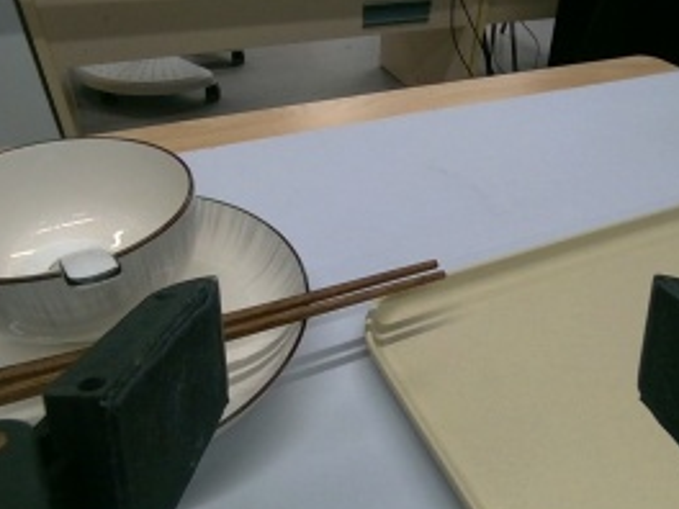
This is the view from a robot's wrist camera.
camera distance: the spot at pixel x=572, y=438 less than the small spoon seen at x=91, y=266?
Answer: Nope.
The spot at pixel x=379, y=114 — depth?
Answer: Around 542mm.
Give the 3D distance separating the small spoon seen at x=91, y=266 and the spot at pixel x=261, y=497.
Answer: Around 109mm.
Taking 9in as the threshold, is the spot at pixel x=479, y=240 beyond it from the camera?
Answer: Yep.
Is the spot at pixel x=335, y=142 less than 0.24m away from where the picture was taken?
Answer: Nope.
